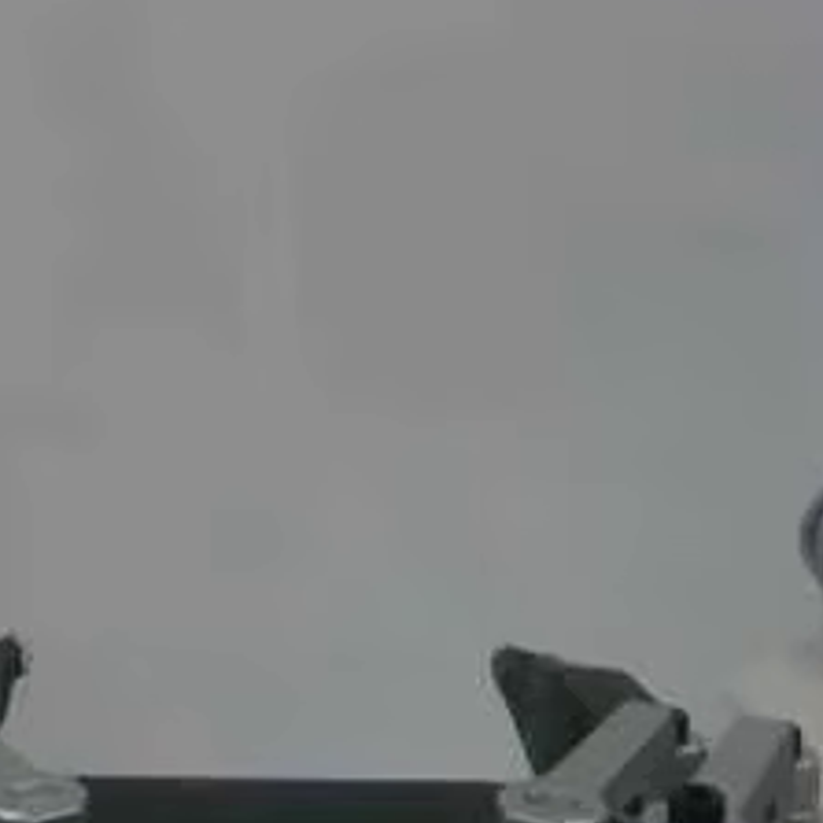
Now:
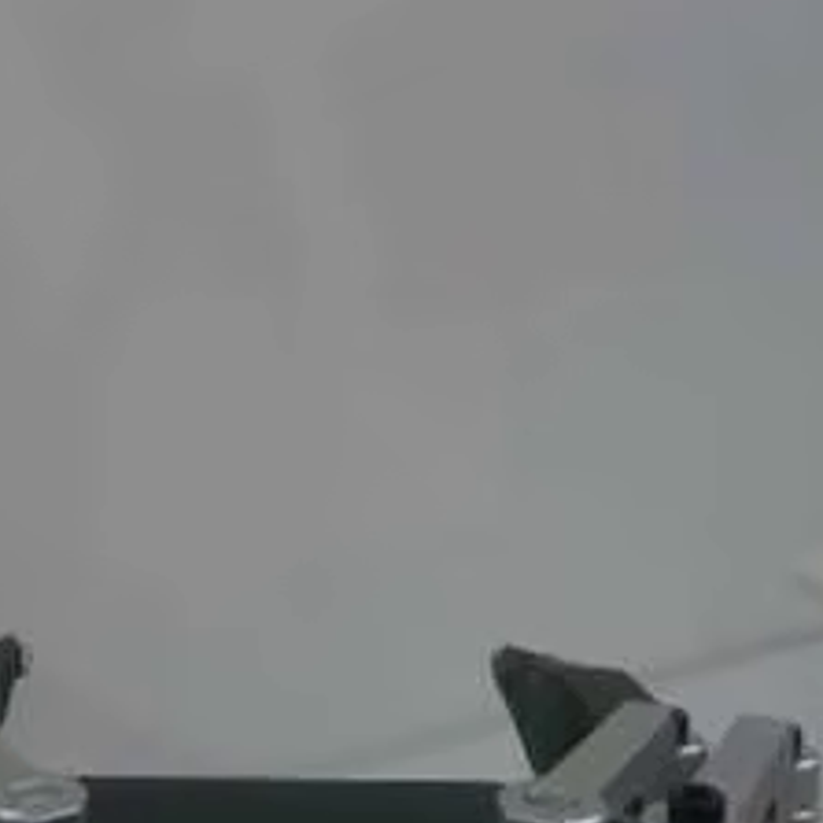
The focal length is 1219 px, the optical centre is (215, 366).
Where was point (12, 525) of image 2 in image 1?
out of view
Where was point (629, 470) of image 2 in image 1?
[569, 567]
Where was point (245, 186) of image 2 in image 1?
[196, 269]
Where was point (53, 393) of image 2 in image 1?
out of view
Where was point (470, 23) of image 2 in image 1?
[425, 119]
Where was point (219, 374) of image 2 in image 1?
[163, 456]
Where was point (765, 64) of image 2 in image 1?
[712, 173]
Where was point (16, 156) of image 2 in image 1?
out of view
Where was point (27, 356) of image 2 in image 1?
out of view
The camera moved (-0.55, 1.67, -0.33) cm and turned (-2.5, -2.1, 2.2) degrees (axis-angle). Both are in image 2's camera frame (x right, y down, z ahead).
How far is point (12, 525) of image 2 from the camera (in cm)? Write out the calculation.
In image 1: out of view, so can't triangulate
Estimated depth ≈ 73.9 cm
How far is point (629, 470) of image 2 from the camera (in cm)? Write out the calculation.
In image 1: (569, 567)
Lens distortion: small
Without the rotation = (569, 567) rotated by (2.5, 2.1, -2.2) degrees = (622, 500)
Disparity in y = 500 − 470 = 30 px
Pixels from centre = 500 − 366 = 134 px
Depth = (focal length × move down − pixels from centre × move ahead) / disparity = (1219 × 1.67 − 134 × (-0.33)) / 30 = (2035.73 − (-44.22)) / 30 = 2079.95 / 30 = 69.3 cm
